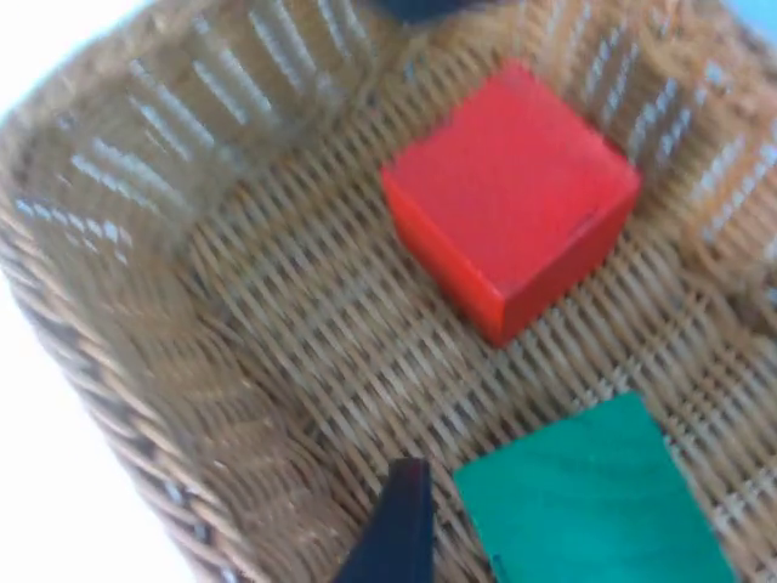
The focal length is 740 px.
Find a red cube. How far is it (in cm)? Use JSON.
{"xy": [510, 194], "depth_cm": 19.3}
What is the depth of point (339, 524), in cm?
22.0
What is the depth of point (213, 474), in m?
0.190
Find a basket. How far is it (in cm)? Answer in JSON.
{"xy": [146, 304], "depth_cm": 22.8}
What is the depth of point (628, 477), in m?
0.173
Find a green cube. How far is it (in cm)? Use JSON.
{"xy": [595, 498], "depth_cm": 17.3}
